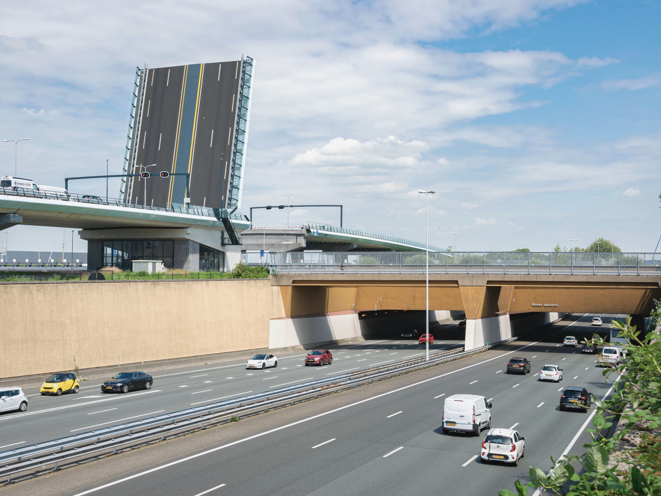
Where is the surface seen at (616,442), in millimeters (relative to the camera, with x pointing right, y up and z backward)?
(3324, -2263, -7039)

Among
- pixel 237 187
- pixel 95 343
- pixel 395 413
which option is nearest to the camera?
pixel 395 413

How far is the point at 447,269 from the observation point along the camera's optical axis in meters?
56.0

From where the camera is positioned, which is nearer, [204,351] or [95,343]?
[95,343]

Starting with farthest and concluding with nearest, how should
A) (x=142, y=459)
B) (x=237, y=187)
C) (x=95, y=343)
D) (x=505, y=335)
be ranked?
(x=505, y=335) → (x=237, y=187) → (x=95, y=343) → (x=142, y=459)

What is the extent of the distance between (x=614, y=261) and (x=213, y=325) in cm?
3419

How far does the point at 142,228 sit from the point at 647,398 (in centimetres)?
5948

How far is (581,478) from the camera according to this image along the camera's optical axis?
6032 mm

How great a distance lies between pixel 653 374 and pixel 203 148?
175ft

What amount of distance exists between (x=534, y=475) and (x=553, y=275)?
4920 cm

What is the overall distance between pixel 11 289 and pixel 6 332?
8.53ft

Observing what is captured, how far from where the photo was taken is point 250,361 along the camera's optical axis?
4543 centimetres

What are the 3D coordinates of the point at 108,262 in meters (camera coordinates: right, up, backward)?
(-23.88, -1.59, -64.07)

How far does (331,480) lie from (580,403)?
13.6 meters

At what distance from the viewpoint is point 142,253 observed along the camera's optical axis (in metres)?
63.3

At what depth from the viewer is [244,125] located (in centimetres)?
5614

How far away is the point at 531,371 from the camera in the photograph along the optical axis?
44.2m

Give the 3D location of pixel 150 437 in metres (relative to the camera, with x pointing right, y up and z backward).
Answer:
(-6.39, -6.69, -21.12)

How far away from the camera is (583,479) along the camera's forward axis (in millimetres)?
5815

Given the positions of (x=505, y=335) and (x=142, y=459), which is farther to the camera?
(x=505, y=335)

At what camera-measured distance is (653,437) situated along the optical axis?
6802mm

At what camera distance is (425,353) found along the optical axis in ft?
183

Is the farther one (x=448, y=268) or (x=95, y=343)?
(x=448, y=268)
